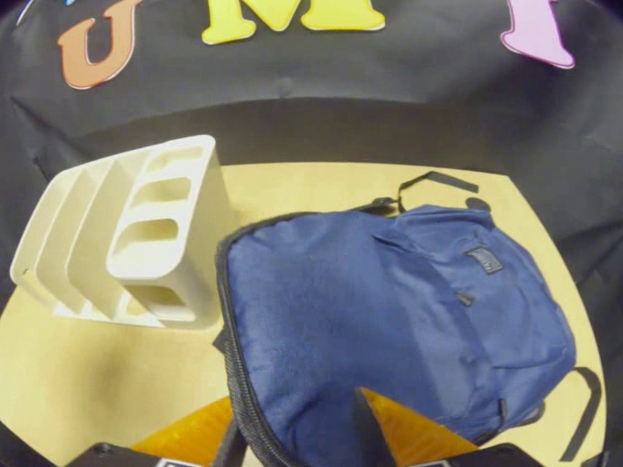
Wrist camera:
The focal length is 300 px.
Is it pixel column 449, row 90 or the shelf at column 129, row 234 that's closer to the camera?
Answer: shelf at column 129, row 234
Judge whether pixel column 149, row 316 lies more than 20 cm away from the camera. Reply YES or NO.
Answer: YES.
Depth of pixel column 535, row 190 from the viewer? Measure in centimeters. Round it. Number only.
Answer: 63
Can you tell me whether pixel column 335, row 148 or pixel column 75, row 220 is closer to the camera?
Answer: pixel column 75, row 220
Quick one: depth of pixel column 90, row 246? Measure in centimeters. Round it. Number only.
Answer: 36
